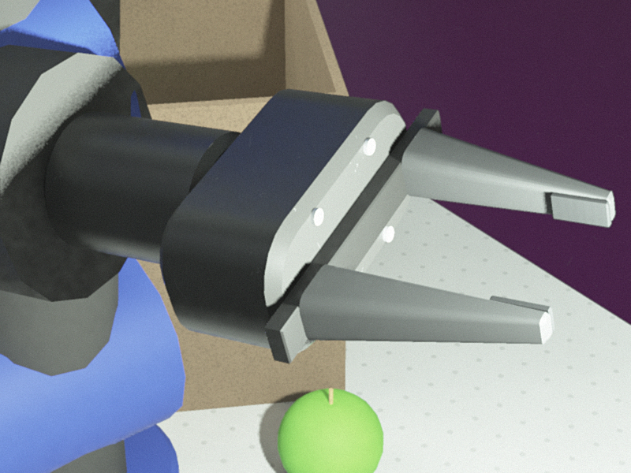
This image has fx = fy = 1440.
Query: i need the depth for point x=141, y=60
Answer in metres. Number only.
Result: 1.069
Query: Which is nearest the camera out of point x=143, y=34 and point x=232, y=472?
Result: point x=232, y=472
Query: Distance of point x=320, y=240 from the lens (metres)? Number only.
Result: 0.413
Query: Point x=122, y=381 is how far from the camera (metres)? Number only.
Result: 0.759
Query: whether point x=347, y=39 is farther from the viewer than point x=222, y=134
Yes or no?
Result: yes
